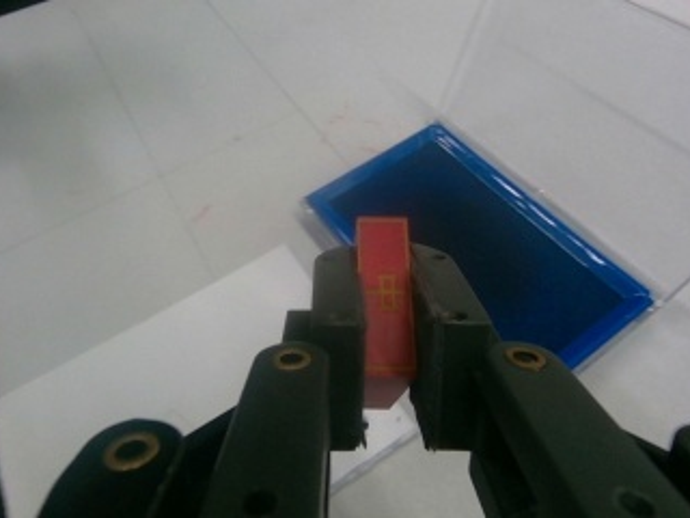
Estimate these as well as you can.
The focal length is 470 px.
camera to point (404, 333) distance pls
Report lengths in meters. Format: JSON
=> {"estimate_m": 0.088}
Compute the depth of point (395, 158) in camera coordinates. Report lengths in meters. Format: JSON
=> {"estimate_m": 0.236}
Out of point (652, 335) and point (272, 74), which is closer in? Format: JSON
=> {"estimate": "point (652, 335)"}
